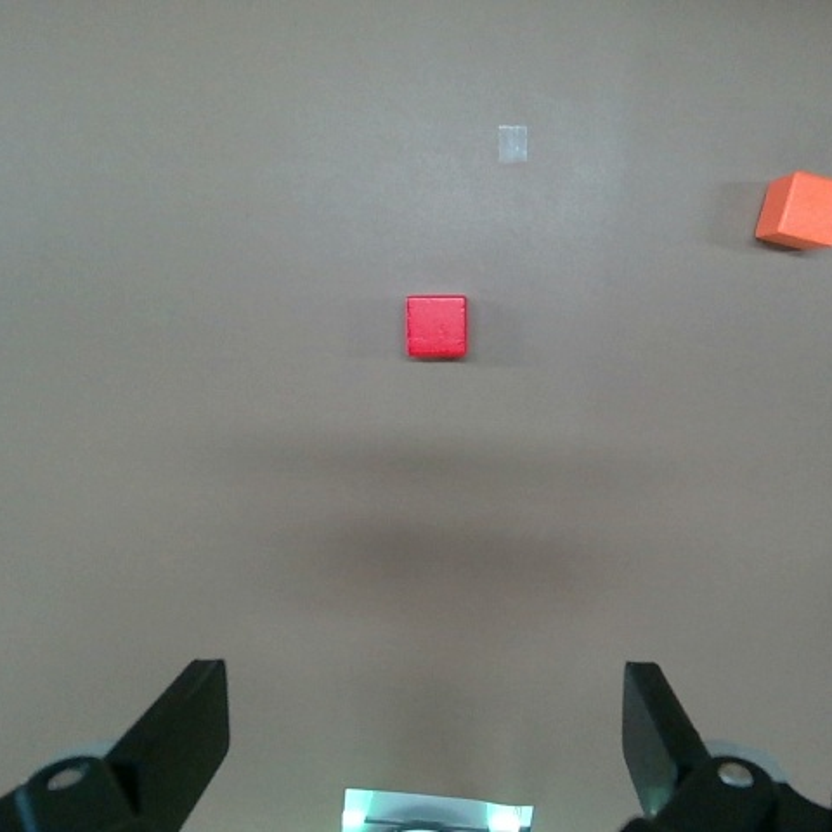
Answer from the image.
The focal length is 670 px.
> In the tool frame, what's the up-or-down component of the offset to the red block at <435, 316> from the tool axis?
Up 12 cm
> how far ahead of the gripper tips is the red block at <435, 316> along its axis
40 cm
